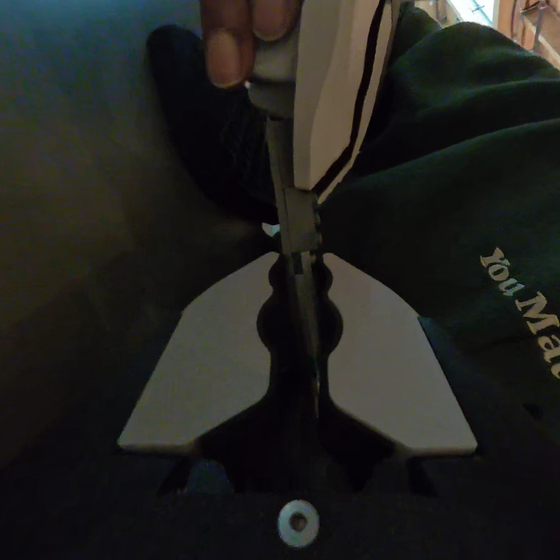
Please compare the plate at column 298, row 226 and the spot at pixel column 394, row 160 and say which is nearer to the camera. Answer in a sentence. The plate at column 298, row 226 sits closer.
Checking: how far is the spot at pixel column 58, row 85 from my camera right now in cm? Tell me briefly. 14.7 centimeters.
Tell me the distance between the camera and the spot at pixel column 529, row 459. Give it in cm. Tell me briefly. About 5.8 centimeters from the camera.
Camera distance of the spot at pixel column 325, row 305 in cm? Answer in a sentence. It's roughly 9.9 centimeters from the lens.
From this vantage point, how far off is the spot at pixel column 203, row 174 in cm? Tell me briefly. Close to 22.4 centimeters.
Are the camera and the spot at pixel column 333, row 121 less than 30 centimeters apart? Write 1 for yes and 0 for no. 1
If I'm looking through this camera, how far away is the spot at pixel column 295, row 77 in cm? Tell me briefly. 10.7 centimeters, roughly.
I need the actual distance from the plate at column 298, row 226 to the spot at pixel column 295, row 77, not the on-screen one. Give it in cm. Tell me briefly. Somewhere around 4.7 centimeters.
